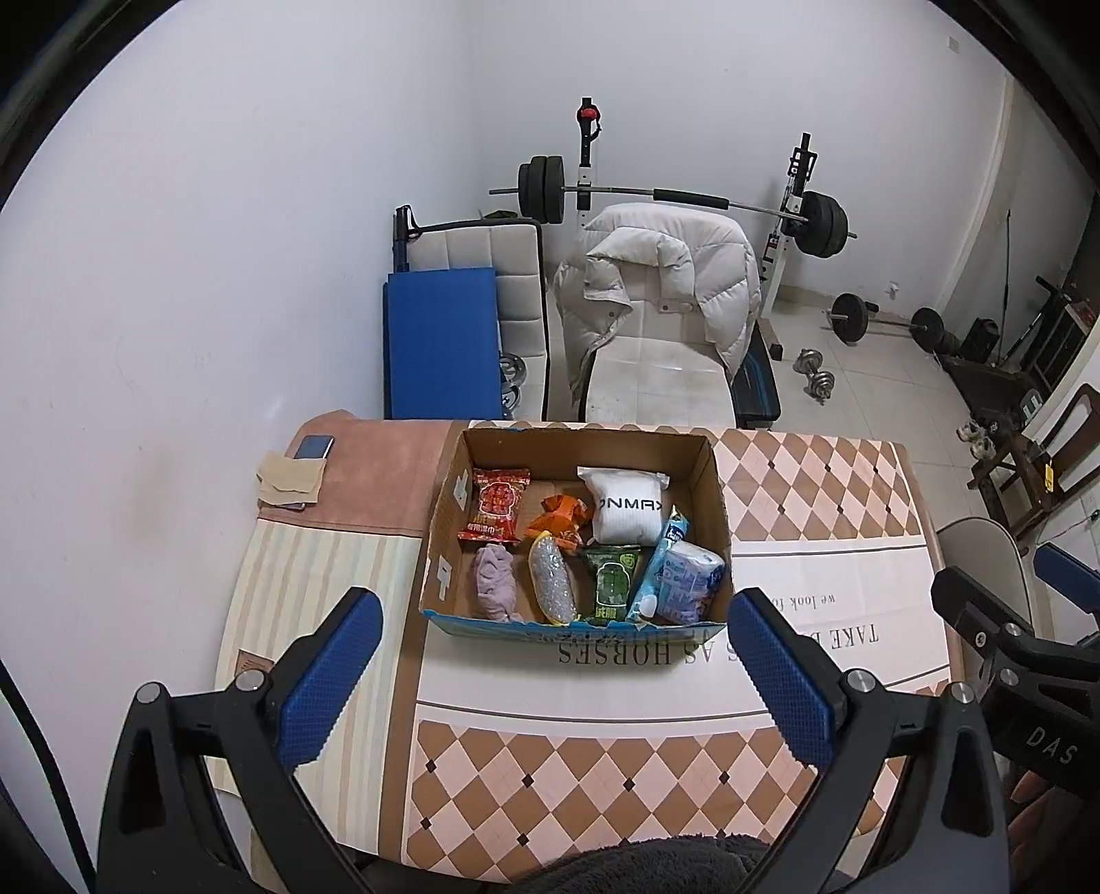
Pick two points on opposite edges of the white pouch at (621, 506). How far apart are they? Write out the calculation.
Physical size ~ 10.0 cm
Edges: (619, 544), (624, 469)
Size in pixels = sqrt((624 - 619)**2 + (544 - 469)**2) = 75 px
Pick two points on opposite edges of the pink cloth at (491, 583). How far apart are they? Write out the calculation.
Physical size ~ 5.0 cm
Edges: (474, 586), (515, 581)
Size in pixels = sqrt((515 - 474)**2 + (586 - 581)**2) = 41 px
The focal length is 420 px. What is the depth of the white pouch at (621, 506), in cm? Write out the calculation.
Depth = focal length * physical size / size in pixels = 420 * 10.0 / 75 = 56.0 cm
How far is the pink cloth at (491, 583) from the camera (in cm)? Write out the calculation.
Depth = focal length * physical size / size in pixels = 420 * 5.0 / 41 = 51.2 cm
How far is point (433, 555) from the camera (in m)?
0.455
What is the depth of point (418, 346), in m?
1.008
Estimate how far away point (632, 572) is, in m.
0.503
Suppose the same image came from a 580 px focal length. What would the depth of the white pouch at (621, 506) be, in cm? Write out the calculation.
Depth = focal length * physical size / size in pixels = 580 * 10.0 / 75 = 77.3 cm
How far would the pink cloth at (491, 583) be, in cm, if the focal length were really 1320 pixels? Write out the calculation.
Depth = focal length * physical size / size in pixels = 1320 * 5.0 / 41 = 161.0 cm
